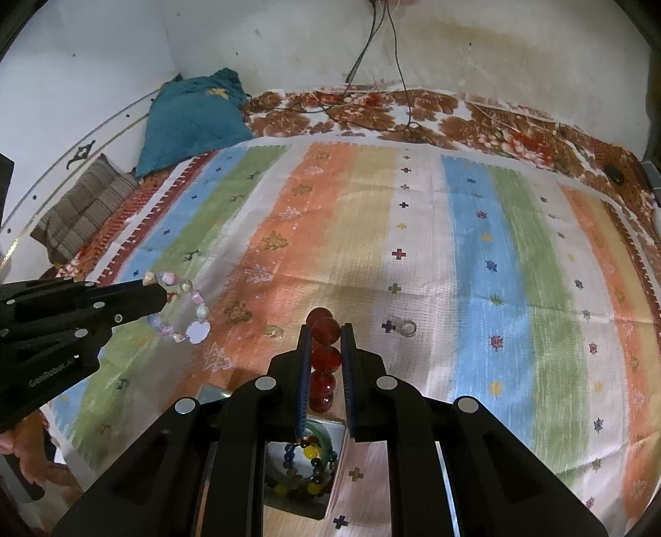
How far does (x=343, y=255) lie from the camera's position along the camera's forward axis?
0.378 meters

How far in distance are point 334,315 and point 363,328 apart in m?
0.039

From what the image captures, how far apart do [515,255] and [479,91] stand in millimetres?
695

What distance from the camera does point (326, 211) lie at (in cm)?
44.3

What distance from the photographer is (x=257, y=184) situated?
1.714 feet

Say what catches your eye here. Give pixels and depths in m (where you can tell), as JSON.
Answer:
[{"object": "white wall", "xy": [287, 45]}, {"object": "metal tray", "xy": [331, 496], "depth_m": 0.171}]

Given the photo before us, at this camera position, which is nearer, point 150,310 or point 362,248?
point 150,310

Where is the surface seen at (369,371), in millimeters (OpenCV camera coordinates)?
(14, 37, 89)

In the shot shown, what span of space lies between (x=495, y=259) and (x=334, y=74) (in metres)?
0.843

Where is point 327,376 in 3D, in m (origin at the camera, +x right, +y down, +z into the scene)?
(-0.001, 0.051, 0.117)

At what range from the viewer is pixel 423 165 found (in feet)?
1.678

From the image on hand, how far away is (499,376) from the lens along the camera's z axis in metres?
0.238

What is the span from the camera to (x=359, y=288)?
33.9 cm

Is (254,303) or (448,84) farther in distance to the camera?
(448,84)

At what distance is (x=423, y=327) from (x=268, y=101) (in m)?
0.930

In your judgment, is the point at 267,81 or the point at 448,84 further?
the point at 267,81

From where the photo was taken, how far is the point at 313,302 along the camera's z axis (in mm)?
334

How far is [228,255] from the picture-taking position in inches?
15.67
